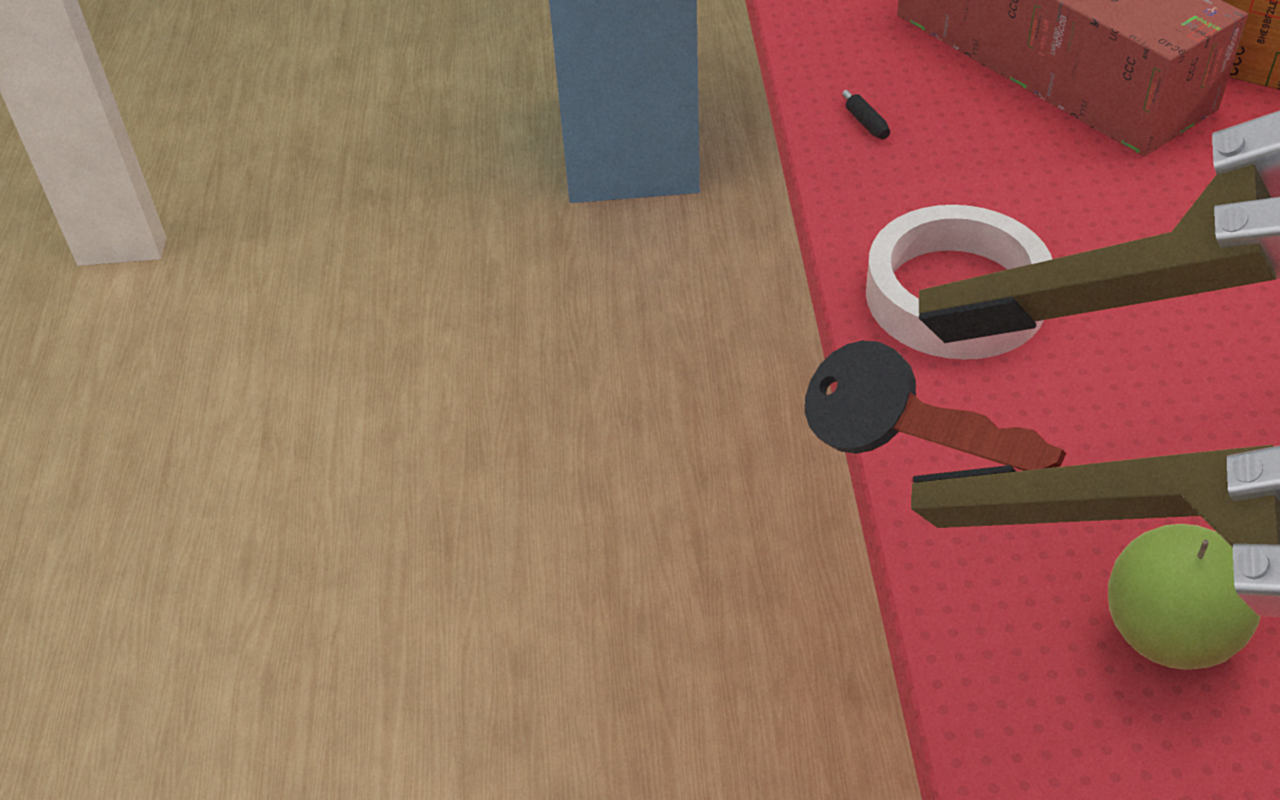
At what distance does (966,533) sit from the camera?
685mm

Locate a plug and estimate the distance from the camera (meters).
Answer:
[866,115], 0.895 meters

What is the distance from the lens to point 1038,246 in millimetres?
786

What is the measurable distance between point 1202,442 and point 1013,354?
105 mm

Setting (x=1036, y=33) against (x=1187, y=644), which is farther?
(x=1036, y=33)

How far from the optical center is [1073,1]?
86.5 centimetres

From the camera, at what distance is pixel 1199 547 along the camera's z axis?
0.603 meters

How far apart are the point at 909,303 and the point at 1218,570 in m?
0.227

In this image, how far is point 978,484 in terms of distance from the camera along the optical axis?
24.8 centimetres

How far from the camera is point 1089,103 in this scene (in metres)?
0.886

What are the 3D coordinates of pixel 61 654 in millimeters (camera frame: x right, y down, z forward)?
(-696, 306, 1719)

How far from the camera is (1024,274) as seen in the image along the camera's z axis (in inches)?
10.18

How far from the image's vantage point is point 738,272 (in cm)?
212.9

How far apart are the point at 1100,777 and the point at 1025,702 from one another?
44 millimetres

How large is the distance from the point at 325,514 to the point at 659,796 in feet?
1.935

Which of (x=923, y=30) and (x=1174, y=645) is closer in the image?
(x=1174, y=645)

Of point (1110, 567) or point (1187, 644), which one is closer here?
point (1187, 644)

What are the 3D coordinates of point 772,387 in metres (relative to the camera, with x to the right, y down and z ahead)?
(0.183, -0.017, 1.967)
